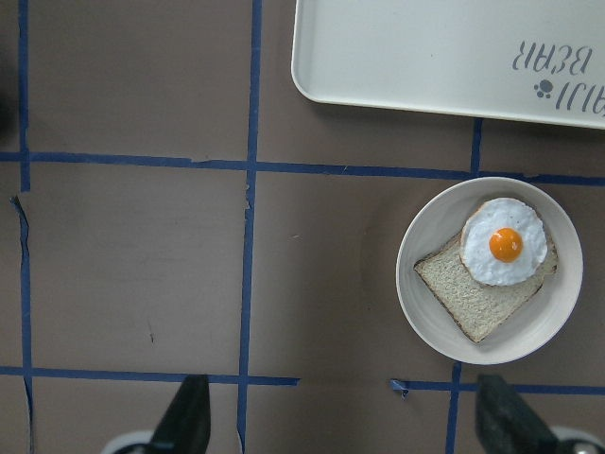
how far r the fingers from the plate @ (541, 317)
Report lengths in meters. About 0.404 meters.
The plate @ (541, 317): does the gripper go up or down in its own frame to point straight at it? Down.
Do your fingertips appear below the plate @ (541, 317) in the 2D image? Yes.
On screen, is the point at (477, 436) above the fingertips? No.
